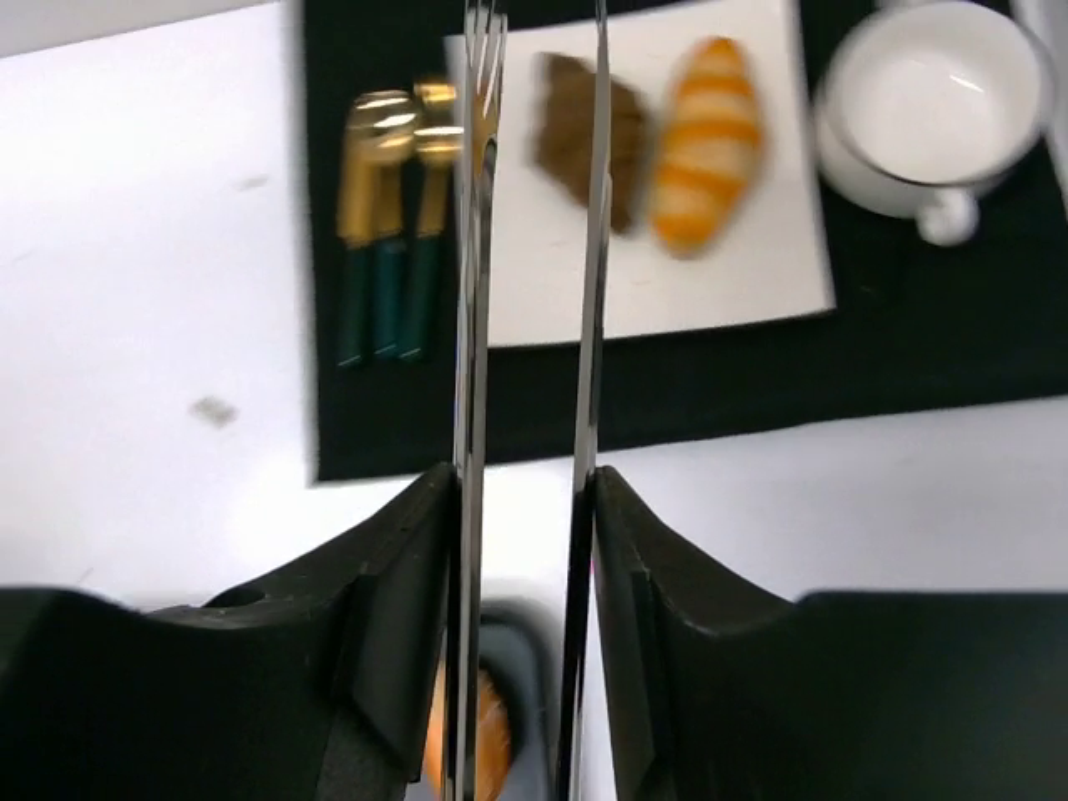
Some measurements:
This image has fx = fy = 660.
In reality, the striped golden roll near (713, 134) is 2.3 inches wide.
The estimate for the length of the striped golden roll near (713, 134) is 5.0 inches.
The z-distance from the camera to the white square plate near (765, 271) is 14.8 inches.
